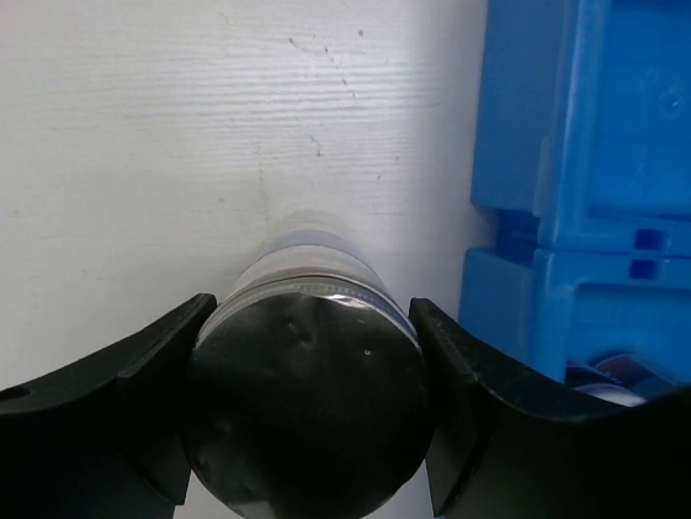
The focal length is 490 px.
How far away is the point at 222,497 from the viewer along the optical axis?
0.105 meters

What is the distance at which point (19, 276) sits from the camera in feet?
0.835

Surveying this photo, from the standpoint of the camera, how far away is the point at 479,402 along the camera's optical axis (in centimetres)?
7.9

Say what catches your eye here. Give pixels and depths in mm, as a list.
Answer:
- bottle [308,428]: 103 mm

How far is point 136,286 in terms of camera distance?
0.861 ft

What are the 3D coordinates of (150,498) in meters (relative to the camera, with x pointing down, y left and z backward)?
(0.048, 0.039, -0.095)

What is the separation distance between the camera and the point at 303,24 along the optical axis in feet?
0.826

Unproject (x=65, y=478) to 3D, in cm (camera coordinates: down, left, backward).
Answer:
(3.0, 3.8, -6.5)

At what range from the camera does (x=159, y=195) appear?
0.841 feet

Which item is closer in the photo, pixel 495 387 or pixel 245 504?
pixel 495 387

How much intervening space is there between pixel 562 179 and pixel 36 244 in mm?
256

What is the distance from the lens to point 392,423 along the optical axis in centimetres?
10.5

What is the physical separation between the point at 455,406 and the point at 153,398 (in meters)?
0.060

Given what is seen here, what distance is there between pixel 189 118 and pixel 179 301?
0.099 meters

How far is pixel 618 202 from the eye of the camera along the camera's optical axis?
28.2 cm

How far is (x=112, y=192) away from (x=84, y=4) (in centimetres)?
9.6

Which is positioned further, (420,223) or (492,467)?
(420,223)

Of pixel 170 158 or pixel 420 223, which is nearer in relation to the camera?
pixel 170 158
